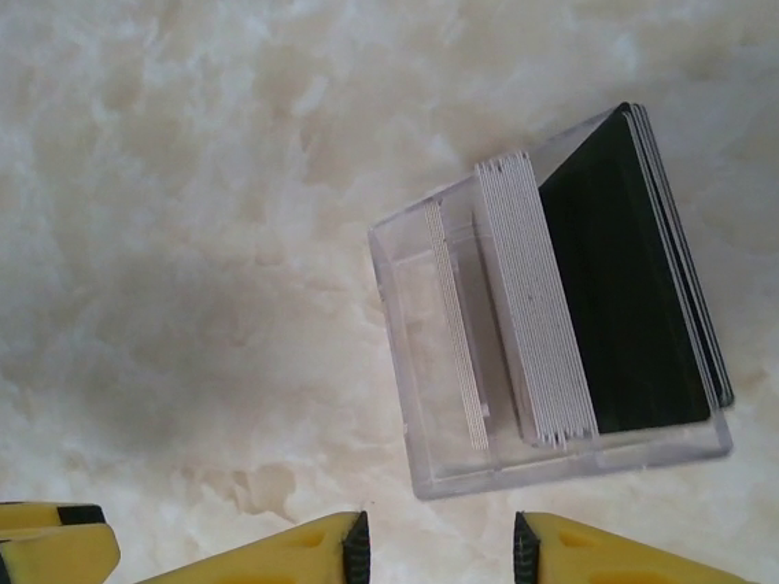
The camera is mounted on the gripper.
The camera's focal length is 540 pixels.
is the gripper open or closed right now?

it's open

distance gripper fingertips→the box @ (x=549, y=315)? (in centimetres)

roughly 7.8 cm

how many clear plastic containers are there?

just one

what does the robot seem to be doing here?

it looks like it's sorting thin cards or plates in a clear plastic holder, either putting them in or taking them out.

